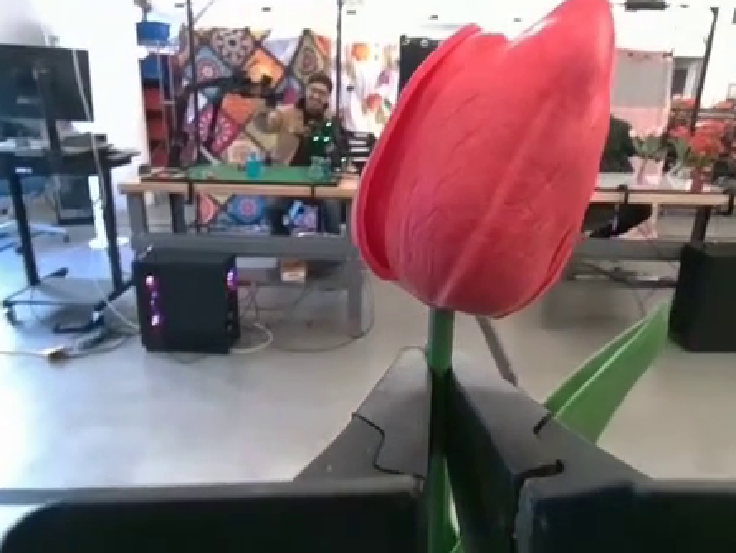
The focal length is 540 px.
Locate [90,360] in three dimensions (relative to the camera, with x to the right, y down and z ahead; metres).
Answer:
(-1.432, 0.433, 2.838)

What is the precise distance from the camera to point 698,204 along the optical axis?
118.56 inches

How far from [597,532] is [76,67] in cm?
332.9

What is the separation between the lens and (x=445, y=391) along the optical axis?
90 mm

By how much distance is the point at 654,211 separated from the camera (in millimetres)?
3322

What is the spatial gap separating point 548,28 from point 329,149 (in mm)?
3296

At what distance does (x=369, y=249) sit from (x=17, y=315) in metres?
3.882

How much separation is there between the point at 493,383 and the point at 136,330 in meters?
3.411

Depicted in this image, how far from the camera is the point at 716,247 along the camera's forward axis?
305.8cm

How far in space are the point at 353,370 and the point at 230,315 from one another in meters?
0.722

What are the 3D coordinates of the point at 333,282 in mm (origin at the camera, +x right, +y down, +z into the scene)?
(-215, 38, 3470)

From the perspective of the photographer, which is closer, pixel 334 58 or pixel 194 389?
pixel 194 389

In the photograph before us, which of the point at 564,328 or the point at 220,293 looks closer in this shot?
the point at 220,293

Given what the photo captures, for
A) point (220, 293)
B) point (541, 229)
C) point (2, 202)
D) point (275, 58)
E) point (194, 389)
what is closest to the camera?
point (541, 229)

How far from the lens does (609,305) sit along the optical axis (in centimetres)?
372.5

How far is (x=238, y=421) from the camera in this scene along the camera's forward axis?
2348mm

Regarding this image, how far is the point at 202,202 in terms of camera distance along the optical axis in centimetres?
327.1

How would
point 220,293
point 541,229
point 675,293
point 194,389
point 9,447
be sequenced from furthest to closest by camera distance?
1. point 675,293
2. point 220,293
3. point 194,389
4. point 9,447
5. point 541,229

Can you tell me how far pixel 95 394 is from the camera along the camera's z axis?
2.530m

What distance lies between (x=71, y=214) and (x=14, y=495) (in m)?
3.539

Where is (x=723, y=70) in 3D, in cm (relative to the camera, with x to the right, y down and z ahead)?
(252.6, -146.2, 366.0)

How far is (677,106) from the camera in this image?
11.256ft

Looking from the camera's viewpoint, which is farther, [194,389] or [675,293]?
[675,293]
